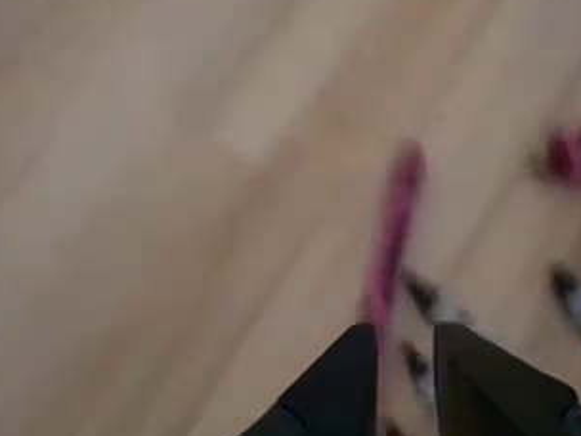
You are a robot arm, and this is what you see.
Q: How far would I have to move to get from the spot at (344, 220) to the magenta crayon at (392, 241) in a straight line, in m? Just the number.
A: 0.016
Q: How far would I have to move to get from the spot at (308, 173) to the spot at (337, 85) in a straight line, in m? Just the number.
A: 0.032
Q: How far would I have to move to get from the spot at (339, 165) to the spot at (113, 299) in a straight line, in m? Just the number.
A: 0.078
